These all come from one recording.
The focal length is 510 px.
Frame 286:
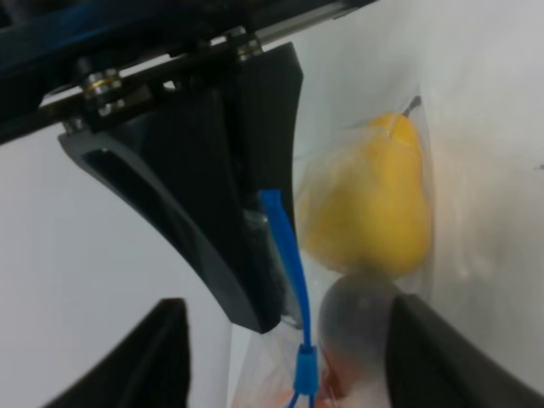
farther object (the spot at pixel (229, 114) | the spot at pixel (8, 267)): the spot at pixel (8, 267)
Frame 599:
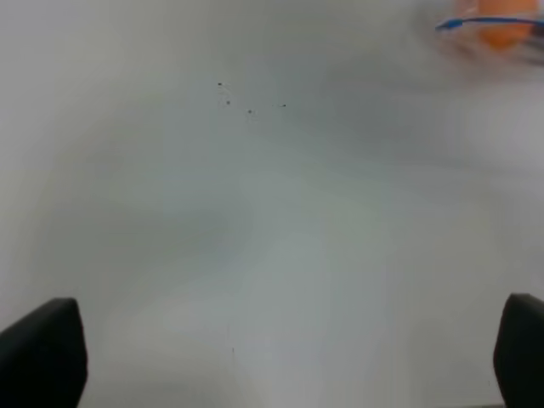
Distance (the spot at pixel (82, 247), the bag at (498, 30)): 18 inches
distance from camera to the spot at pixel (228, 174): 17 inches
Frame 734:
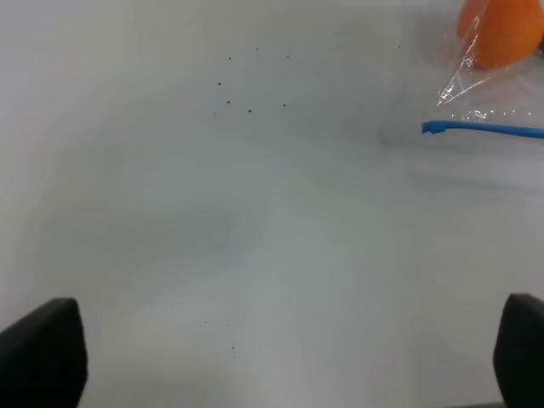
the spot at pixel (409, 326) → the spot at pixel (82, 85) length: 14 inches
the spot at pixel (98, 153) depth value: 17 inches
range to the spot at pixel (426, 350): 14 inches
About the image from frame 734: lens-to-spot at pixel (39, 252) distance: 15 inches
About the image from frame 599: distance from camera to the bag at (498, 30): 21 inches
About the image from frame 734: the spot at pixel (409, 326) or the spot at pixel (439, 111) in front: the spot at pixel (409, 326)
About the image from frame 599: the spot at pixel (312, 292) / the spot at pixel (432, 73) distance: 10 inches
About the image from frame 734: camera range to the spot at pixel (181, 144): 18 inches
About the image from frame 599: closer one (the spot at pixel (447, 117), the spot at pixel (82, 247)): the spot at pixel (82, 247)
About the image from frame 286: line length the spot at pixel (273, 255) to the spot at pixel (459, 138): 6 inches
